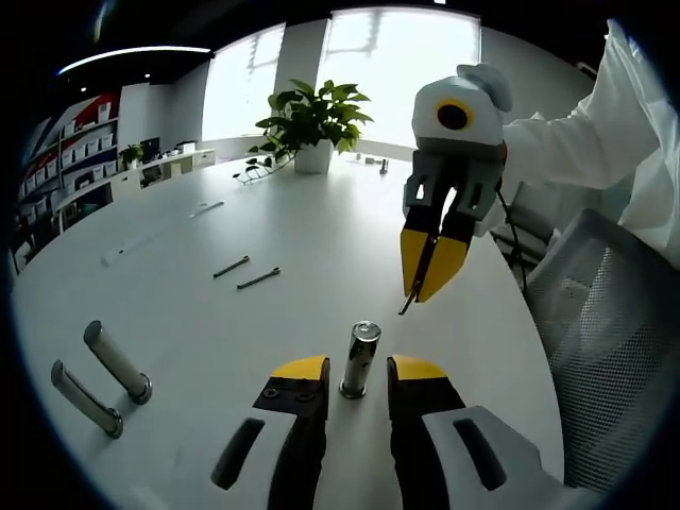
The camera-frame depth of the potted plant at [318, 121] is 643 millimetres.
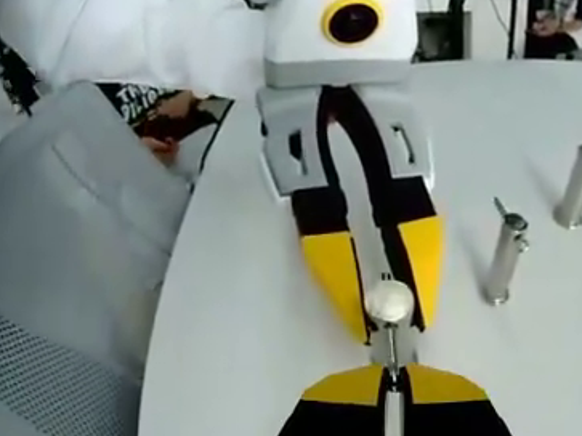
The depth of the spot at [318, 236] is 137 millimetres.
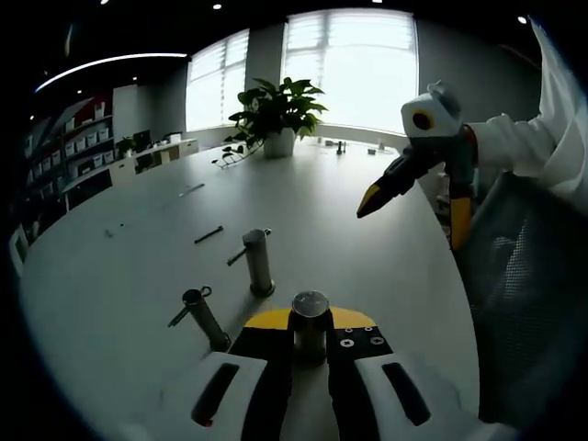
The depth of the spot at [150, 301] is 148 millimetres.
